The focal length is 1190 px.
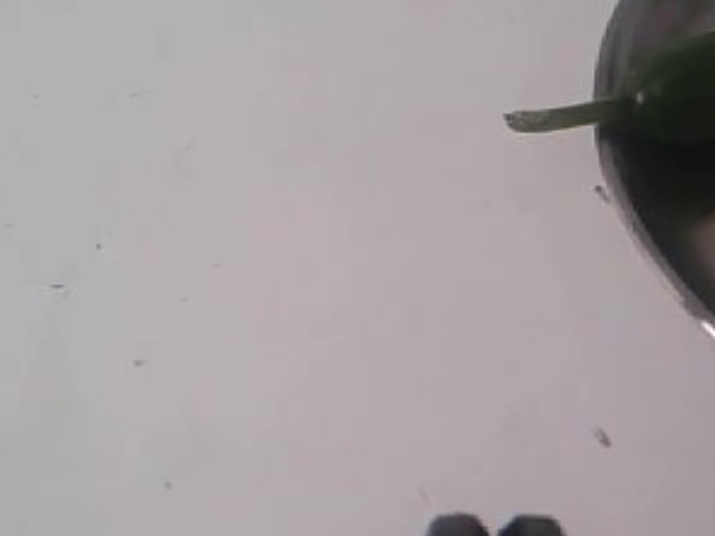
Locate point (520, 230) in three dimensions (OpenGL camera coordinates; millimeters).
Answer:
(40, 9, -289)

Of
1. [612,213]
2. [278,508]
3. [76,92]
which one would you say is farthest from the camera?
[76,92]

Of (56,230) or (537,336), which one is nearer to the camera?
(537,336)

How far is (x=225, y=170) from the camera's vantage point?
1.063 feet

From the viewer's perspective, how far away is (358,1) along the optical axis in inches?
14.63

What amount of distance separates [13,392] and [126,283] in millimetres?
38

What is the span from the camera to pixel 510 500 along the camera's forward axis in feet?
0.774

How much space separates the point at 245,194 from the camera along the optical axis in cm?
31.5

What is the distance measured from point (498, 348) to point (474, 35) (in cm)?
12.1

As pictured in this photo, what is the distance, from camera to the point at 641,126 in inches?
10.91

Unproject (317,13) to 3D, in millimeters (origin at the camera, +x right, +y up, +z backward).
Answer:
(-12, 78, -370)

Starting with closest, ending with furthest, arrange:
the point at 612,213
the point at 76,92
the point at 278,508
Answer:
the point at 278,508 < the point at 612,213 < the point at 76,92

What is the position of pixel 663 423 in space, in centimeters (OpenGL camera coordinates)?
(6.4, -3.3, -24.3)

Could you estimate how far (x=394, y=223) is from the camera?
11.76 inches

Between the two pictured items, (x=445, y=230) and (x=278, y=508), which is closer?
(x=278, y=508)

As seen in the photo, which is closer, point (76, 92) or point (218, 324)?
point (218, 324)

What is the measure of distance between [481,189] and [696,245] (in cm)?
5.7

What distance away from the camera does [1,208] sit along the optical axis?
0.328 m

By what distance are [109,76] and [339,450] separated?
0.162 m

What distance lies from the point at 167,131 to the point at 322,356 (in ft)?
0.328

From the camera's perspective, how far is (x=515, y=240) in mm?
287

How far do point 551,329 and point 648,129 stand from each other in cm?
5.4

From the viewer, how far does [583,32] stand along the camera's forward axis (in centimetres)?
34.1
